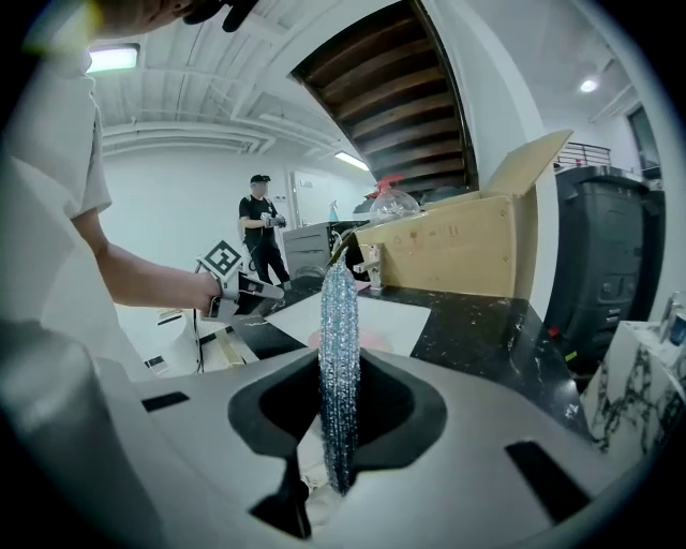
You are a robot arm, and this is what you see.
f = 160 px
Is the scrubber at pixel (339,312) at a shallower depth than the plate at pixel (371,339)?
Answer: yes
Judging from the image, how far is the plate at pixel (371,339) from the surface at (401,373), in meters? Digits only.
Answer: 0.288
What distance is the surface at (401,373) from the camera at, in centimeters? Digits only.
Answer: 6.8
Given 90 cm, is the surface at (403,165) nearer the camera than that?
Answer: no
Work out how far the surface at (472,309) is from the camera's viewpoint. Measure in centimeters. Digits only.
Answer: 36.2
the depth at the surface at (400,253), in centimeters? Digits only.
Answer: 54.8
